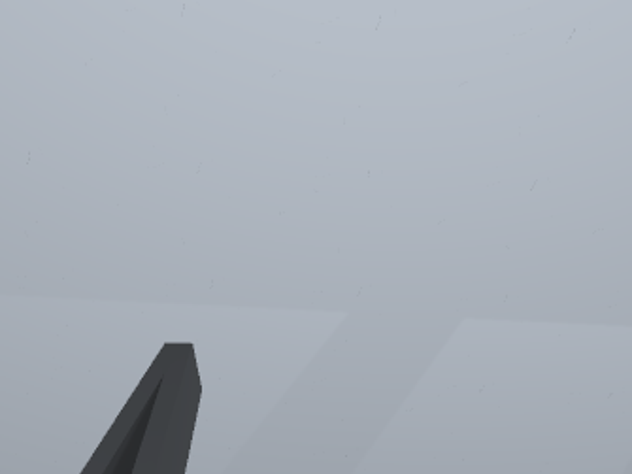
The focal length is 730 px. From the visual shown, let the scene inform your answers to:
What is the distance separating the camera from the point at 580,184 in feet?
3.42

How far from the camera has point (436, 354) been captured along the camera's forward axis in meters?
1.33

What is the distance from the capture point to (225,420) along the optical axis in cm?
150.6

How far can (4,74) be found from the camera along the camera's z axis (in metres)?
0.99

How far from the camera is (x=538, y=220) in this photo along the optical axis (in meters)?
1.09

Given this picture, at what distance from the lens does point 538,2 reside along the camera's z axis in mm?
860
